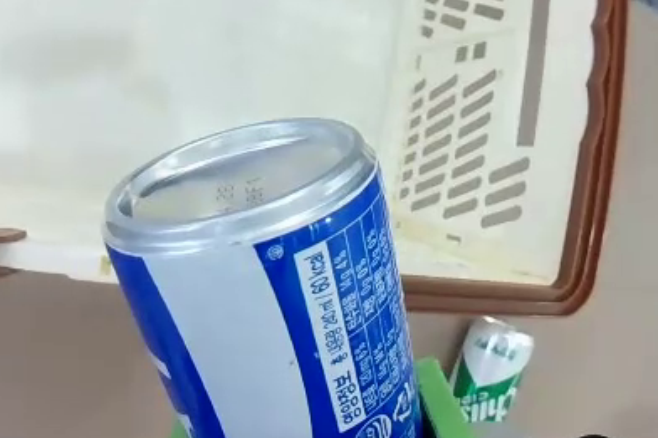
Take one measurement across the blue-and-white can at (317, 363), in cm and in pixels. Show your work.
Actual size ≈ 4.5 cm
Edge pixels: (167, 391), (410, 346)
Apparent size = sqrt((410 - 167)^2 + (391 - 346)^2) = 247 px
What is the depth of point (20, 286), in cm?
35.6
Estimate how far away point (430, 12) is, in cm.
37.8
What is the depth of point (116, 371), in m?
0.38
